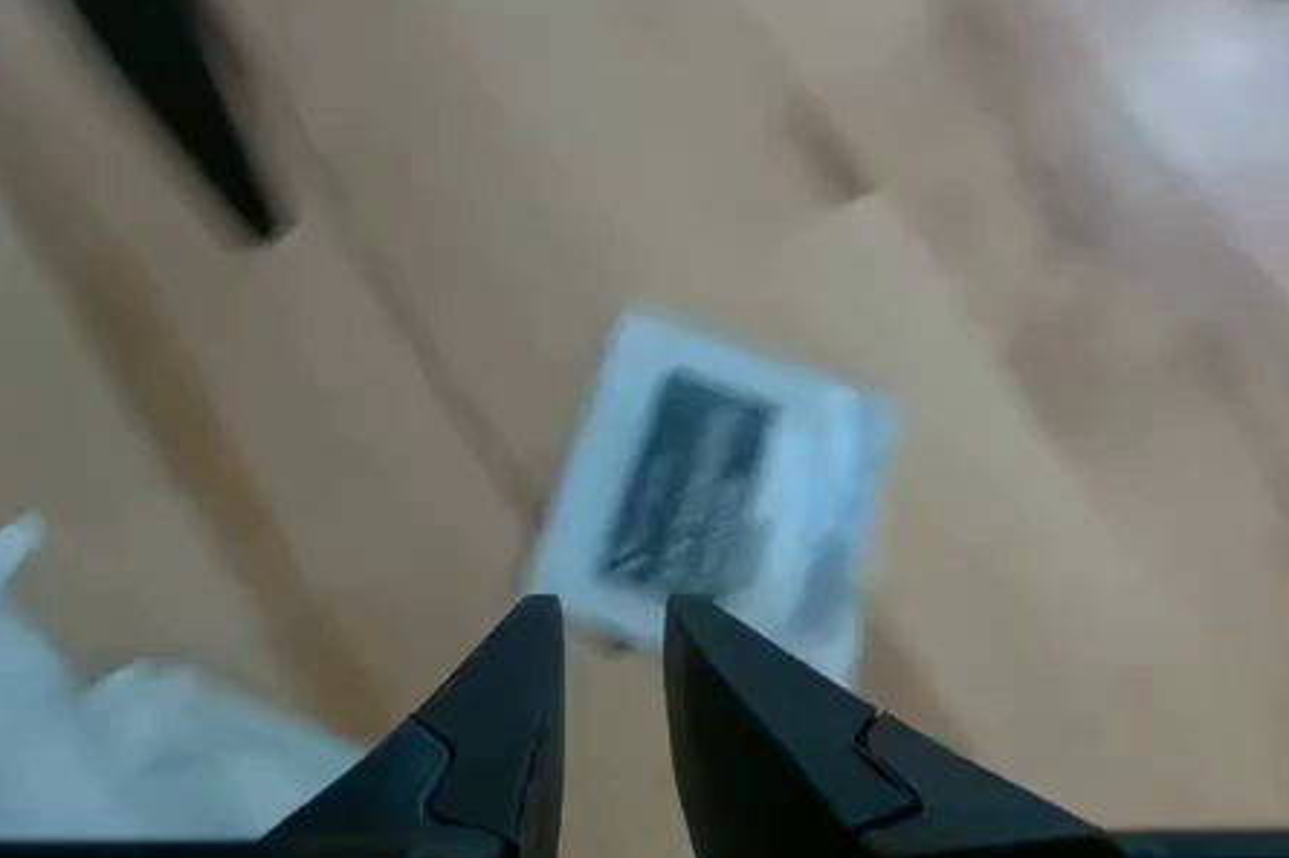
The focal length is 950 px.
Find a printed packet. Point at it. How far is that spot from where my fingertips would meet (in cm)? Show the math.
Where the fingertips would meet: at (639, 647), depth ≈ 10.9 cm
Printed packet: at (740, 505), depth ≈ 15.7 cm
Ahead = object depth - fingertip depth = 15.7 - 10.9 = 4.8 cm
Right of the fingertips ≈ 2.1 cm
Down from the fingertips ≈ -1.5 cm
Total distance = √(ahead² + right² + down²) = √(4.8² + 2.1² + (-1.5)²) = 5.4 cm
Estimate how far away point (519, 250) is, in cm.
16.0
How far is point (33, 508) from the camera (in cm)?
14.4
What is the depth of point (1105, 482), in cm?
16.7
